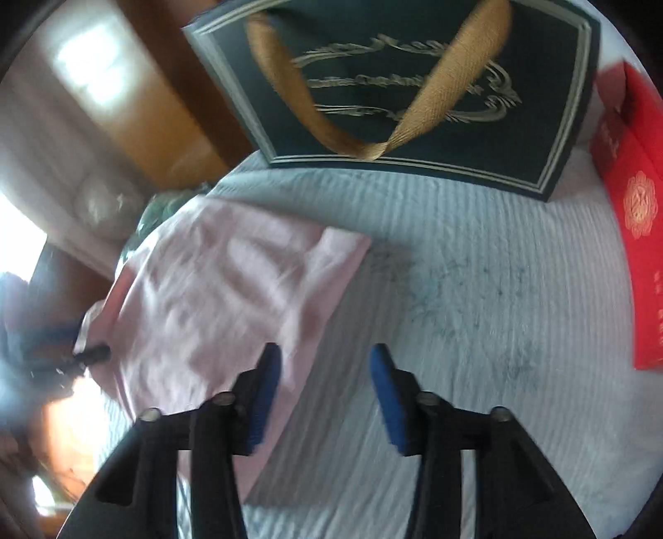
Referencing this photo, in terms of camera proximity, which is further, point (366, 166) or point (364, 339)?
point (366, 166)

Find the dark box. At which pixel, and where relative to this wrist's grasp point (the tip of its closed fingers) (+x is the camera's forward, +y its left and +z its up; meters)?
(387, 98), offset (0.023, -0.044, 0.174)

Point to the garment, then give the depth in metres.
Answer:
(216, 299), 0.192 metres

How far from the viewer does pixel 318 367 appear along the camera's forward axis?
177mm

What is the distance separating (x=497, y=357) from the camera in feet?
0.482

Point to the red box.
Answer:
(634, 249)

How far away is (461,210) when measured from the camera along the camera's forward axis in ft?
0.674

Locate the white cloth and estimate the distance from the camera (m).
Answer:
(456,290), 0.176 m

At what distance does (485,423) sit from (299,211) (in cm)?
23.1

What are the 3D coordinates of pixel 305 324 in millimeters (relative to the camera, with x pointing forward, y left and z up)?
(177, 16, -31)

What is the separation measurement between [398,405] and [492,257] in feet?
0.540

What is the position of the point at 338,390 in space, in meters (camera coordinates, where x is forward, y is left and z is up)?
(0.167, -0.007, -0.077)

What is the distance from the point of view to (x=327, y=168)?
0.264 m

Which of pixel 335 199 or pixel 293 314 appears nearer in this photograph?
pixel 293 314

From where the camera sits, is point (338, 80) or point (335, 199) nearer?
point (338, 80)

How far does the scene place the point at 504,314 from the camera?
0.158 m

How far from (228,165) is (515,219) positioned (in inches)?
21.38

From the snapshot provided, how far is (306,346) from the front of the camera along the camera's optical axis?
0.574ft

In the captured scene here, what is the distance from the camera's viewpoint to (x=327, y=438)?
0.501 ft

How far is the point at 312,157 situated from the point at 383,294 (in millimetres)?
166

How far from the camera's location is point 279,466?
0.148 m
